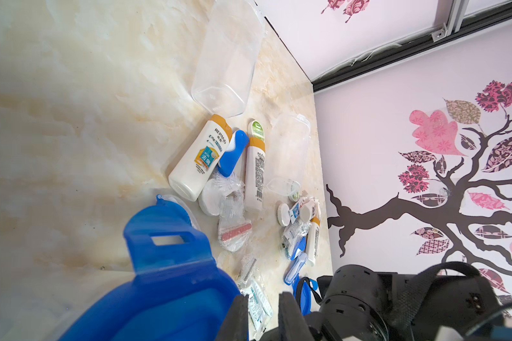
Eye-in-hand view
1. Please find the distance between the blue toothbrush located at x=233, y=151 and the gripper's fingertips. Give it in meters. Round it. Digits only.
0.26
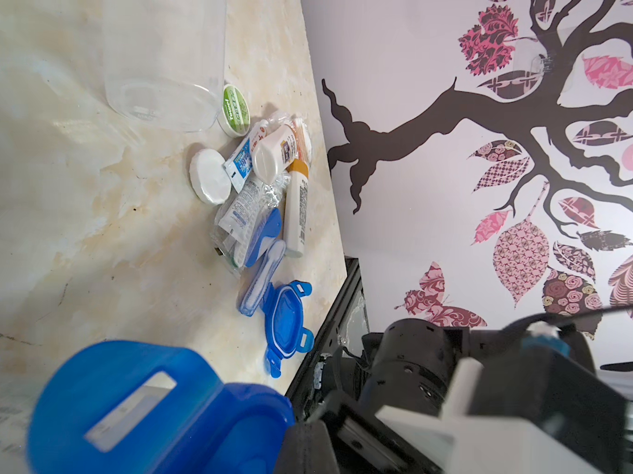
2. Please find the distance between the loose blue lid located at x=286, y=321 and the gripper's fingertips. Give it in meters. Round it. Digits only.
0.31
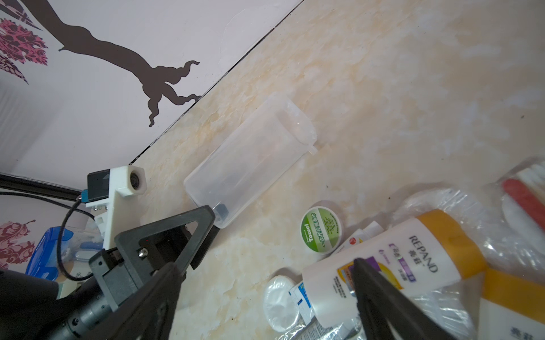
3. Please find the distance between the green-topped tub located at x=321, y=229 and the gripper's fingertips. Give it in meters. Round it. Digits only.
0.13
